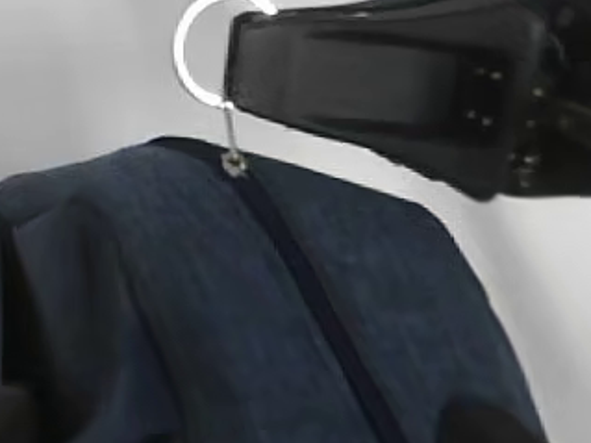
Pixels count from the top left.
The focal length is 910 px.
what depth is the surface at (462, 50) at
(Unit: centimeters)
Estimated at 23.5 centimeters.
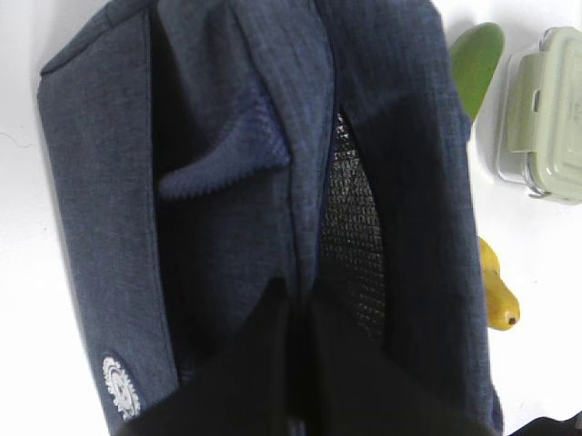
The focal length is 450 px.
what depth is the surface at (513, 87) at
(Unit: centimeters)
Estimated at 39.0 centimeters.
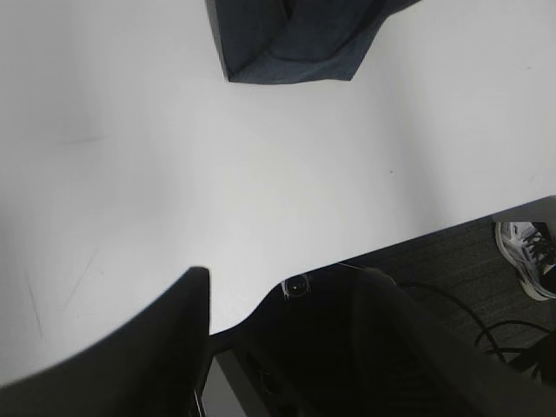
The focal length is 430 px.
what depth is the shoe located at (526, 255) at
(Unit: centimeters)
Estimated at 120.0 centimeters.
